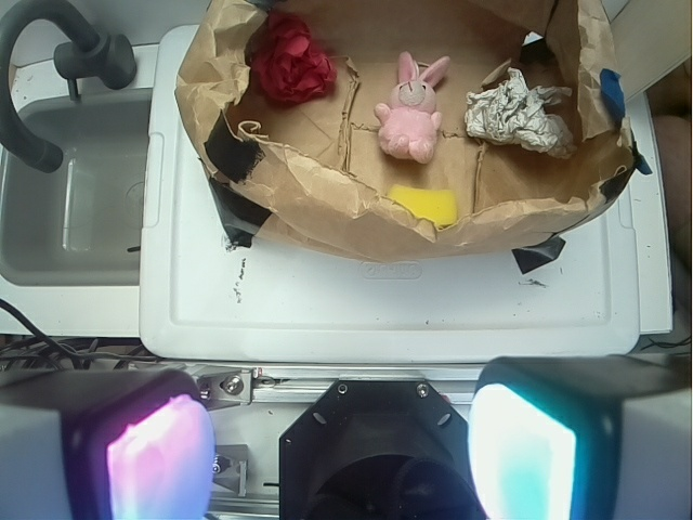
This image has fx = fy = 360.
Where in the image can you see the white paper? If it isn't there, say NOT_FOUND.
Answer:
column 519, row 114
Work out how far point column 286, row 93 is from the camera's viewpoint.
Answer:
In camera coordinates, point column 286, row 93 has a depth of 28.1 cm.
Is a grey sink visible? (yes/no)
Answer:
yes
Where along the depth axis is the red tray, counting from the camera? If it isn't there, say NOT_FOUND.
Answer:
NOT_FOUND
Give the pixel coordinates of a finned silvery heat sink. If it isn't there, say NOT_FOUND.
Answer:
NOT_FOUND
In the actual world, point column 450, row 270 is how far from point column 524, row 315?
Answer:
Point column 450, row 270 and point column 524, row 315 are 6.8 cm apart.
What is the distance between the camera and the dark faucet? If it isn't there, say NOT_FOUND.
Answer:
Along the camera's viewing axis, the dark faucet is 29.0 cm out.
